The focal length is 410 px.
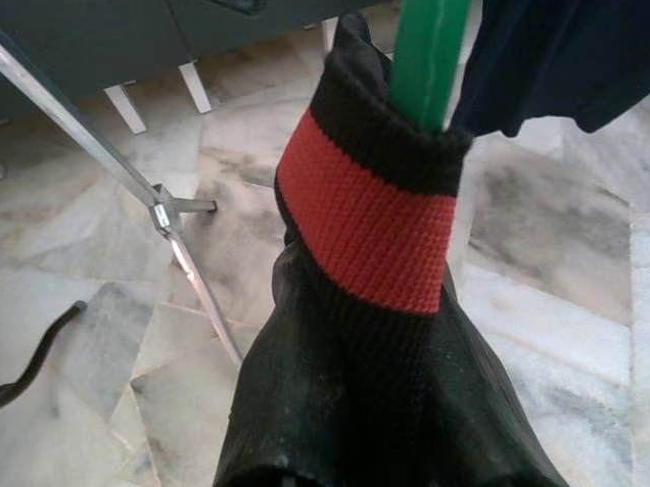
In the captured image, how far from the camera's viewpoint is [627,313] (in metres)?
0.743

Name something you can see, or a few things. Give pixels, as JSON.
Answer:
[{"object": "green hanger", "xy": [427, 54]}]

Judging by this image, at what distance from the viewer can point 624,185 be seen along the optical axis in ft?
2.883

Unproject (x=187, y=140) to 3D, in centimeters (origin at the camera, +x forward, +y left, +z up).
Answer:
(106.4, 35.7, 26.7)

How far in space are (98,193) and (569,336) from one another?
106.0 centimetres

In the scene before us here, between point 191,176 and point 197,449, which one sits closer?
point 197,449

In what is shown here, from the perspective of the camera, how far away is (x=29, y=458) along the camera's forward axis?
692 mm

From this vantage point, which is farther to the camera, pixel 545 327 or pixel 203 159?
pixel 203 159

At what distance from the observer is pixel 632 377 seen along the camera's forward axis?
68.8 cm

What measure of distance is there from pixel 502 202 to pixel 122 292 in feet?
2.695

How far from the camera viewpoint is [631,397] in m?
0.673

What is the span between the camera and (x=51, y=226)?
949 millimetres

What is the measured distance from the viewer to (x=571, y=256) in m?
0.807

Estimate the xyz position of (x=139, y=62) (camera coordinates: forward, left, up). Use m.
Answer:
(0.859, 0.390, 0.380)

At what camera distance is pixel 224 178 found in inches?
38.73

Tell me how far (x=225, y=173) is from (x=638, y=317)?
900 mm

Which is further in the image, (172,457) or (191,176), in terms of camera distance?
(191,176)

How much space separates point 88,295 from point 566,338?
93.1cm
